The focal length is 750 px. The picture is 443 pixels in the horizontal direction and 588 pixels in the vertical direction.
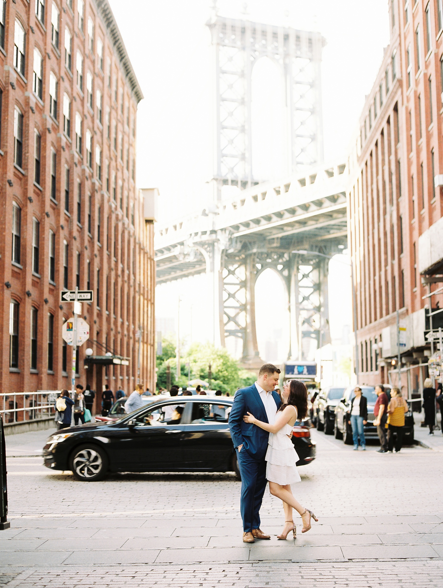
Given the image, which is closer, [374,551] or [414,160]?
[374,551]

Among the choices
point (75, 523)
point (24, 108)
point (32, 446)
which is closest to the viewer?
point (75, 523)

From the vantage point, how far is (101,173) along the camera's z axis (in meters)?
42.1

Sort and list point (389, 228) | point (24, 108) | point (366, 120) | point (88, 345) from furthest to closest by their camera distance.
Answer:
1. point (366, 120)
2. point (389, 228)
3. point (88, 345)
4. point (24, 108)

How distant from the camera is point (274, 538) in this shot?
24.0ft

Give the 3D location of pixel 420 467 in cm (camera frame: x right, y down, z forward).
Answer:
(381, 332, 1447)

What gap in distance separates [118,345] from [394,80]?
2295cm

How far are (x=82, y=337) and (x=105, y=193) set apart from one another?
916 inches

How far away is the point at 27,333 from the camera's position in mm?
26359

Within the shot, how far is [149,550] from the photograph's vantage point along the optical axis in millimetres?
6820

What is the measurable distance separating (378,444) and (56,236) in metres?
16.4

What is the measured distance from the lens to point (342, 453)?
18125mm

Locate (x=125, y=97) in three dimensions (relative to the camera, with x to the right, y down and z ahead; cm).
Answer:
(-660, -1356, 5194)

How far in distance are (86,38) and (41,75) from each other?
32.2 ft

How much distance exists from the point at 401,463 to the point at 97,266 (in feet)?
89.7

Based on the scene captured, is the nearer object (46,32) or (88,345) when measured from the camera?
(46,32)

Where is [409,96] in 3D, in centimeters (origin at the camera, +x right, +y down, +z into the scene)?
(970, -1020, 3888)

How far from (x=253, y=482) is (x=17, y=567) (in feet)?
7.25

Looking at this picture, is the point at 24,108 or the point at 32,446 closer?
the point at 32,446

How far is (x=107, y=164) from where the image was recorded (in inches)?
1747

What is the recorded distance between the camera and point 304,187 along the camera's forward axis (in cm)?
7294

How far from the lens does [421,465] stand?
1480cm

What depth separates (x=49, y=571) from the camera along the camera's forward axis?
6.08 meters
